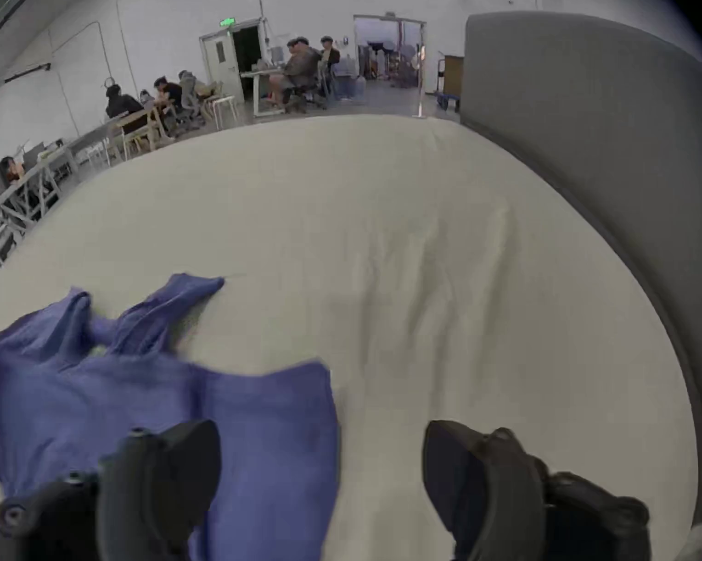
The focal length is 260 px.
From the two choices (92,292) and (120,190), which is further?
(120,190)

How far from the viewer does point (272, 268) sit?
29.3cm

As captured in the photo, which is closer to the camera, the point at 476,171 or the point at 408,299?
the point at 408,299

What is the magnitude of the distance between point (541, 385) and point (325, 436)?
0.21m

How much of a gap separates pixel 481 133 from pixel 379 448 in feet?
3.42

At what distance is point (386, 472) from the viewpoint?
0.496ft

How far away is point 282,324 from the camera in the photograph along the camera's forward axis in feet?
0.79

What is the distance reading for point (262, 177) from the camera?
485 mm

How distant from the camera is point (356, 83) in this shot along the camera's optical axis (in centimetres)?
447.4

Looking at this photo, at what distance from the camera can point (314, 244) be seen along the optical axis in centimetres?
32.4

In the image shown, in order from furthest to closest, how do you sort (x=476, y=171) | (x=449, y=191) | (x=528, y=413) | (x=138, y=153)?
(x=138, y=153), (x=476, y=171), (x=449, y=191), (x=528, y=413)

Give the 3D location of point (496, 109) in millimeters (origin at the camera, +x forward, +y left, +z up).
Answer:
(682, -503, 580)

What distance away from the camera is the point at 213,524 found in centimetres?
10.9

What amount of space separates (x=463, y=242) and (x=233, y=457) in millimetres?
354

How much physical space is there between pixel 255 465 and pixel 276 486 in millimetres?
22

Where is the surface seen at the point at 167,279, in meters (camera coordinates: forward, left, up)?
(0.283, 0.237, 0.006)

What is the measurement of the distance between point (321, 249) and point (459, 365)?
0.20 meters

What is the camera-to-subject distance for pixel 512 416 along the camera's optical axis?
0.582ft

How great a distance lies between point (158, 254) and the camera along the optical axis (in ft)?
1.05

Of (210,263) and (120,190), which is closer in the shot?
(210,263)

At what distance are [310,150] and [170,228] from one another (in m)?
0.38

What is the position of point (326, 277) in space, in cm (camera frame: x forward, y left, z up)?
(28.4, 2.6, 0.3)

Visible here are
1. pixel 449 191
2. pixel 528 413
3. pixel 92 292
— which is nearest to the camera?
pixel 528 413
